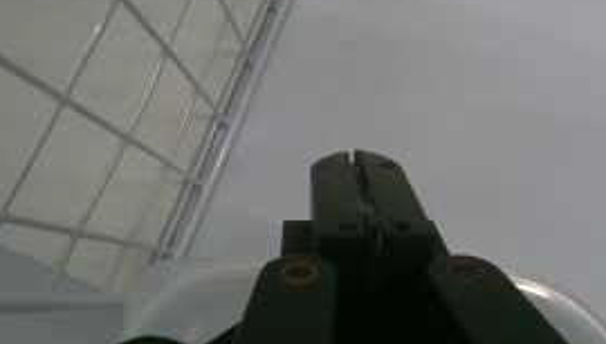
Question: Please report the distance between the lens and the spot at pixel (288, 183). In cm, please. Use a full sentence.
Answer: The spot at pixel (288, 183) is at a depth of 17.8 centimeters.

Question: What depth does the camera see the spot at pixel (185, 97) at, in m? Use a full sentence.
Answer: In camera coordinates, the spot at pixel (185, 97) has a depth of 0.184 meters.

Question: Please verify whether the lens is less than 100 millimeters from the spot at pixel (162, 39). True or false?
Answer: False

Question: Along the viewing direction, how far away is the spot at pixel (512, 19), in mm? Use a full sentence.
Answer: The spot at pixel (512, 19) lies at roughly 176 millimeters from the camera.

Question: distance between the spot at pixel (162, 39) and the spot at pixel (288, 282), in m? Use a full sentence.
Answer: The real-world distance between the spot at pixel (162, 39) and the spot at pixel (288, 282) is approximately 0.137 meters.

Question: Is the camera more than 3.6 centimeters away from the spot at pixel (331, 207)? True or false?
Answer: True

